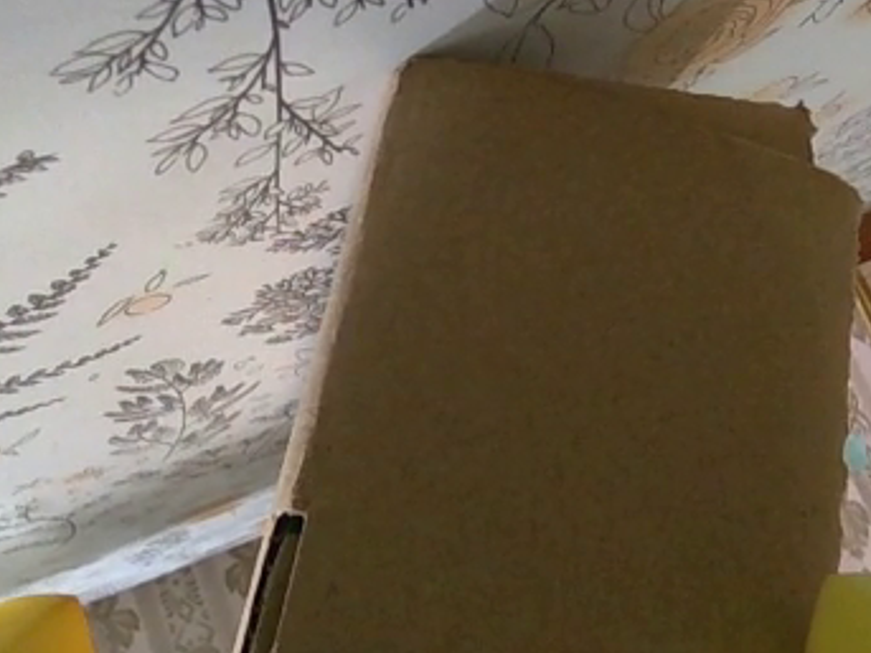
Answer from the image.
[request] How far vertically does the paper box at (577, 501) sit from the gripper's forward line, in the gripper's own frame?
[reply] Move 0.011 metres up.
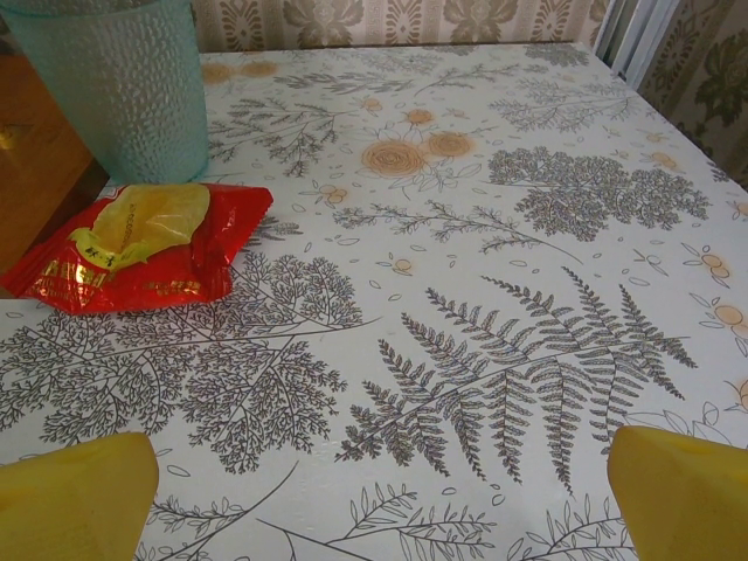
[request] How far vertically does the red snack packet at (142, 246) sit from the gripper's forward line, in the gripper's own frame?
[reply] Move 0.002 metres up.
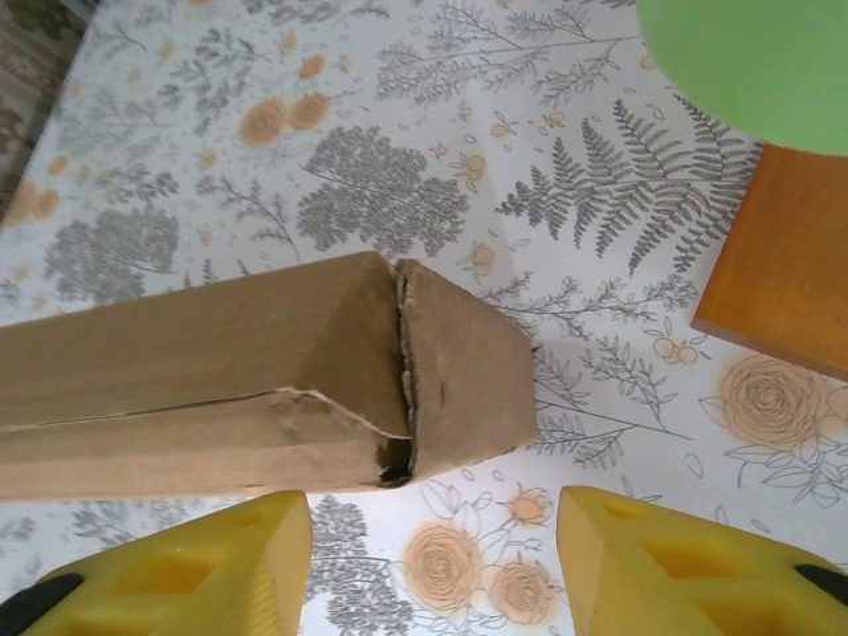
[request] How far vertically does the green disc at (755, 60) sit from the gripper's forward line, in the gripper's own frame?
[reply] Move 0.074 metres up.
